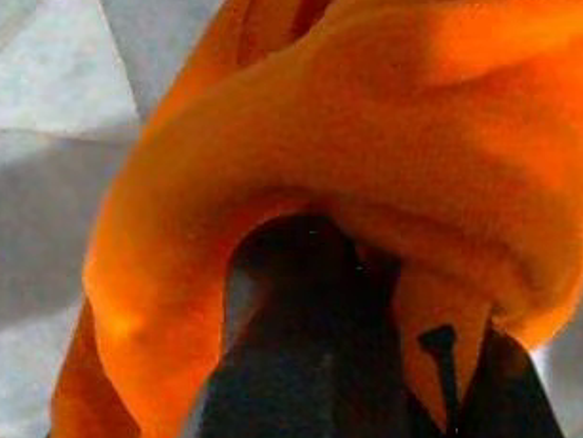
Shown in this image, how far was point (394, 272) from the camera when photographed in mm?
71

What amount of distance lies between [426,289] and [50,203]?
58.7cm

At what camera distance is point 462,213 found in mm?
69

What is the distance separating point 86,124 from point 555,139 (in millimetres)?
596

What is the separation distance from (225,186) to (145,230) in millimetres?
13

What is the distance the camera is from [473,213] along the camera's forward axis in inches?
2.71

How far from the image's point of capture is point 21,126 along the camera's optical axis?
24.53 inches

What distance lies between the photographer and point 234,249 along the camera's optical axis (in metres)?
0.08

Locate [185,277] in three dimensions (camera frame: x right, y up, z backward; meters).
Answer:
(-0.012, -0.007, -0.087)

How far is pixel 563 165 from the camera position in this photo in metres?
0.07

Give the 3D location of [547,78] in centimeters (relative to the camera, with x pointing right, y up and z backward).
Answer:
(2.4, 1.3, -7.3)

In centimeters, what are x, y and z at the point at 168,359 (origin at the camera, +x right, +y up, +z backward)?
(-1.5, -1.7, -9.3)

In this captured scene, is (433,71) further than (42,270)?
No

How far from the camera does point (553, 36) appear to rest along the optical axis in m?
0.07

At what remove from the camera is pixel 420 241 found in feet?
0.23

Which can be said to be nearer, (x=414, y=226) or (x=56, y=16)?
(x=414, y=226)

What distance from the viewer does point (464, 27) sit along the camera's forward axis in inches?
2.80

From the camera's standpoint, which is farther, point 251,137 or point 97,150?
point 97,150
